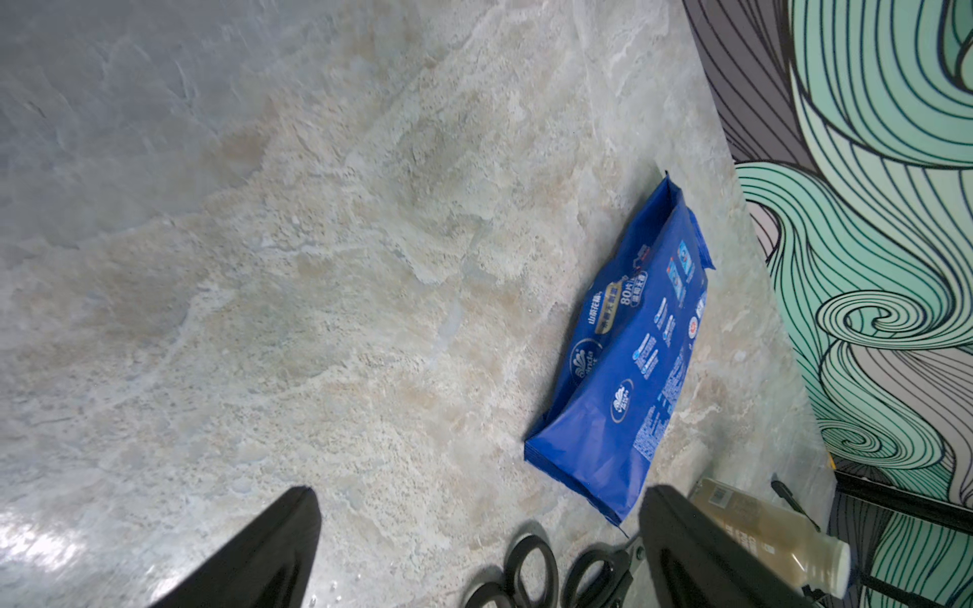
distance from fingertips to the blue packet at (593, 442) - 14.9 cm
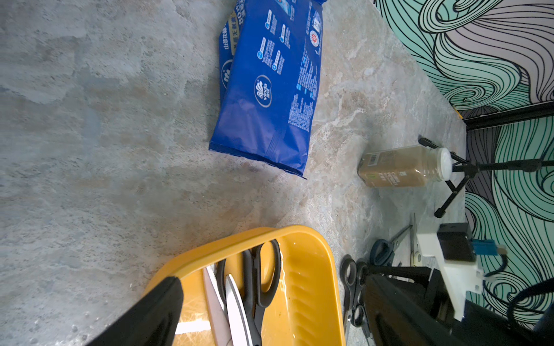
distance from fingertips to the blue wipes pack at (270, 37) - 19.4 cm
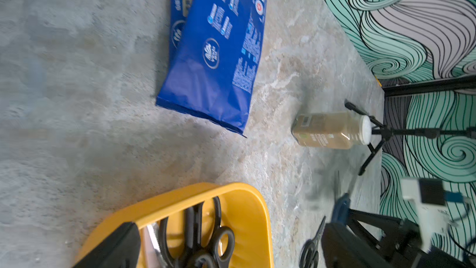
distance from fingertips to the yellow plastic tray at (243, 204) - 11.7 cm
